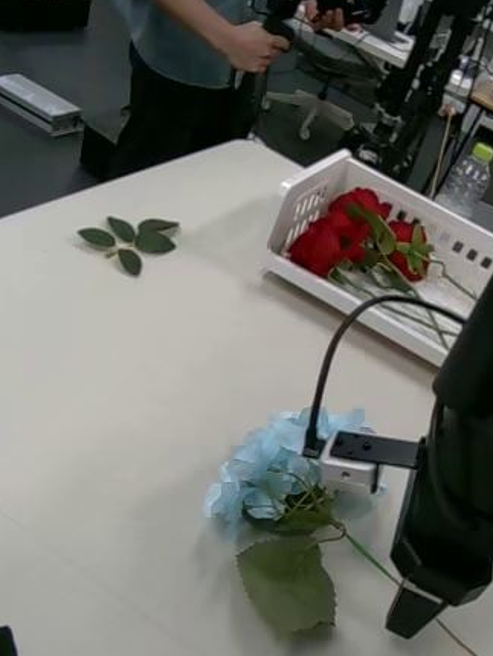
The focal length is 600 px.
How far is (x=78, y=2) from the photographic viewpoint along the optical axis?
3772mm

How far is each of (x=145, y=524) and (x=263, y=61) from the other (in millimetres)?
1000

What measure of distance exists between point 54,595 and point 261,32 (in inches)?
42.78

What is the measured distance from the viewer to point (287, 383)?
0.642 metres

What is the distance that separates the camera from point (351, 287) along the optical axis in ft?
2.702

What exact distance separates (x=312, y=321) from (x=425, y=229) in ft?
0.972

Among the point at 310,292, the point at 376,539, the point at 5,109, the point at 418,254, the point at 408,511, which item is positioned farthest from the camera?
the point at 5,109

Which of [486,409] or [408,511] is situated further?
[408,511]

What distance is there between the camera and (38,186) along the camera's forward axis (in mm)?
2262

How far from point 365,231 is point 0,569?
24.68 inches

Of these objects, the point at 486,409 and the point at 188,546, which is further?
the point at 188,546

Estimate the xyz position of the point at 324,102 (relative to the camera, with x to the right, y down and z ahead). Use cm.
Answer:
(50.7, -145.9, 389.5)

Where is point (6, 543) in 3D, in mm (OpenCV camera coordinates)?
(-166, 150, 420)

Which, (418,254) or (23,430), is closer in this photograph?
(23,430)

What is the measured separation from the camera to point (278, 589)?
434 mm

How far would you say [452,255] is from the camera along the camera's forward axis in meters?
0.917

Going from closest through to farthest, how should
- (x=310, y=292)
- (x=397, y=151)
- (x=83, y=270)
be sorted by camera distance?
(x=83, y=270) → (x=310, y=292) → (x=397, y=151)

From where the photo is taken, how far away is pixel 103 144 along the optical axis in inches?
93.82

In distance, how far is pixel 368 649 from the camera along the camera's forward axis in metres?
0.432

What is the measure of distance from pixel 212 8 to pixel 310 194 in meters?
0.651

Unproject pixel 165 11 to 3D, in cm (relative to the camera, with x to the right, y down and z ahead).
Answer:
(-15.7, -61.9, 119.7)

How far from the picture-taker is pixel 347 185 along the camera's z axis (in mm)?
952

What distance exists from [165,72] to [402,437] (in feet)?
3.432
